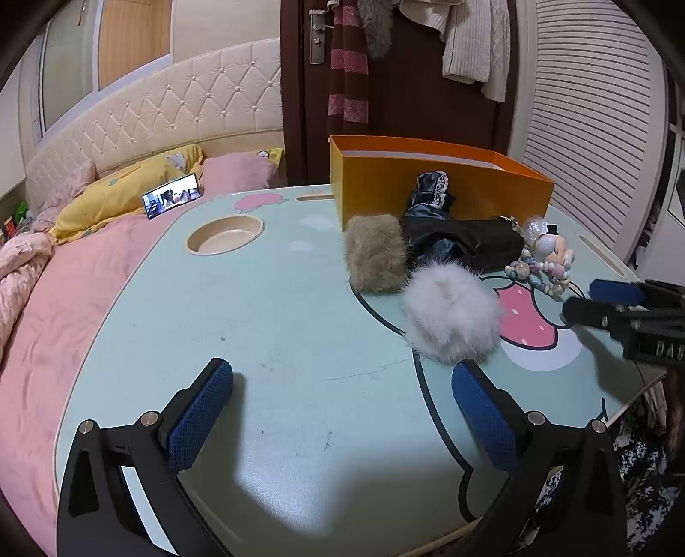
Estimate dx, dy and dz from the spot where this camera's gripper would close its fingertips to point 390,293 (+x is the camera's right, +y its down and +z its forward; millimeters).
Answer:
(32, -31, 31)

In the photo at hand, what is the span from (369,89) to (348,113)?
0.147 meters

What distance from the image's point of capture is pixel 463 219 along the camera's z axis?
0.223m

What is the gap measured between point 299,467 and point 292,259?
0.141 metres

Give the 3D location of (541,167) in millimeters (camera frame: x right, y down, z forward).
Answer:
(663, -392, 607)

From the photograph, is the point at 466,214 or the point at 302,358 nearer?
the point at 302,358

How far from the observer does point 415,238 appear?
5.92 inches

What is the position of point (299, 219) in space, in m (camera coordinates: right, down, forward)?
(-0.039, -0.065, 0.245)

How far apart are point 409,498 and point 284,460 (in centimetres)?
5.0

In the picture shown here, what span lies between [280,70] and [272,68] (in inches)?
1.00

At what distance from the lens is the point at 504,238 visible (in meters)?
0.168

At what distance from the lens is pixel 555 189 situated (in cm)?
55.9

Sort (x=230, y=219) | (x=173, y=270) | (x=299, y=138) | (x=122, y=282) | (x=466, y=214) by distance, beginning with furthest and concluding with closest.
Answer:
(x=299, y=138)
(x=122, y=282)
(x=230, y=219)
(x=466, y=214)
(x=173, y=270)

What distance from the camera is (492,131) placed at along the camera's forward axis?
2.311ft

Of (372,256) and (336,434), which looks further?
(372,256)

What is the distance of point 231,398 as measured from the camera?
104 millimetres

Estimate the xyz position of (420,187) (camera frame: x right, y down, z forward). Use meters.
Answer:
(0.059, -0.073, 0.179)

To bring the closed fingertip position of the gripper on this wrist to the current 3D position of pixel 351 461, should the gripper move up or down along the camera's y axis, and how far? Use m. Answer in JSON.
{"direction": "down", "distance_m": 0.032}

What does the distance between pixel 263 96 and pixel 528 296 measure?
88.9 centimetres

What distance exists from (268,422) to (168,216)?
0.610 m

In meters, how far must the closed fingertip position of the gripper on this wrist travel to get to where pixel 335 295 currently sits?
0.042

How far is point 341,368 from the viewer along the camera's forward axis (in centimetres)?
12.0

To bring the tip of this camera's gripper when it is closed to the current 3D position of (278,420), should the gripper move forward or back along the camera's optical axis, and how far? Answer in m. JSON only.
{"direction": "back", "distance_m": 0.032}

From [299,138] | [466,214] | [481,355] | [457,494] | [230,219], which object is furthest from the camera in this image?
[299,138]

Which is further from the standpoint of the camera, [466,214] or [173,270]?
[466,214]

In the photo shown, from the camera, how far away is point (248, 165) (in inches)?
26.39

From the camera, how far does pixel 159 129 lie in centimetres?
68.1
